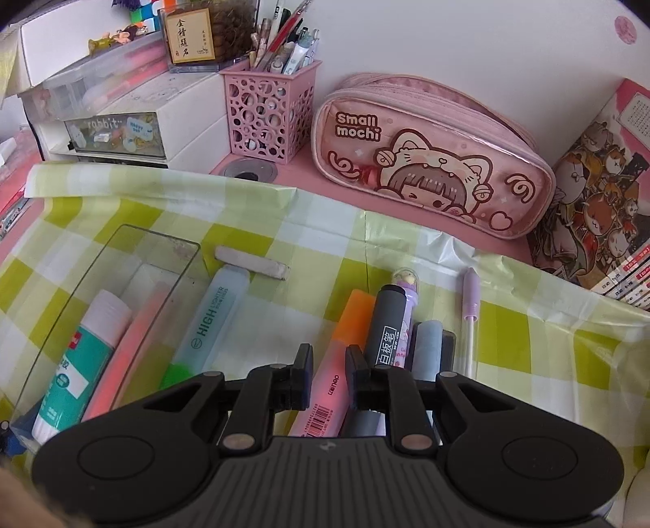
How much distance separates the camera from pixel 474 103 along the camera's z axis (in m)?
0.22

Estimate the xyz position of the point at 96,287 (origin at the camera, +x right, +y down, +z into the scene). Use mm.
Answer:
(-183, 4, 189)

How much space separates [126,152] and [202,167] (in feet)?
0.26

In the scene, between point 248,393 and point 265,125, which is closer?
point 248,393

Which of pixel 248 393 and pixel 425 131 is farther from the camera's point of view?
pixel 425 131

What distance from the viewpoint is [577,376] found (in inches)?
7.09

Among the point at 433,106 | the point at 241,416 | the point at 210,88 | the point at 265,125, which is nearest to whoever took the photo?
the point at 241,416

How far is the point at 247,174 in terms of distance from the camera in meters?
0.28

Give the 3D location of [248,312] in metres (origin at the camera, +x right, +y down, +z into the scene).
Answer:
(-0.052, 0.020, 0.194)

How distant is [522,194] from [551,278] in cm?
7.9

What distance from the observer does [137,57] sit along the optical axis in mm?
180

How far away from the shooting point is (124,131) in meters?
0.19

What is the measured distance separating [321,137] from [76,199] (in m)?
0.26

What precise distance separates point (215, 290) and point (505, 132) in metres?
0.25

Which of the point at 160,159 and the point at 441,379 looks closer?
the point at 441,379

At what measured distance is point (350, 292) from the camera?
21.1 centimetres

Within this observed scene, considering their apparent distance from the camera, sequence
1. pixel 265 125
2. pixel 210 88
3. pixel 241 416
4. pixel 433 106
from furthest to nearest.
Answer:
pixel 265 125, pixel 210 88, pixel 433 106, pixel 241 416

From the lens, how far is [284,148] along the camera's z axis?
0.28 m

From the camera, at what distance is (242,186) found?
22.8cm

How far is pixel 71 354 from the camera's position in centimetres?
12.7

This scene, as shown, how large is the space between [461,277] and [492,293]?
0.03 metres

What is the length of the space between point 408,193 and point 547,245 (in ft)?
0.49

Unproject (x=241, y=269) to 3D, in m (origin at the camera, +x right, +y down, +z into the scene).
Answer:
(-0.058, -0.009, 0.199)
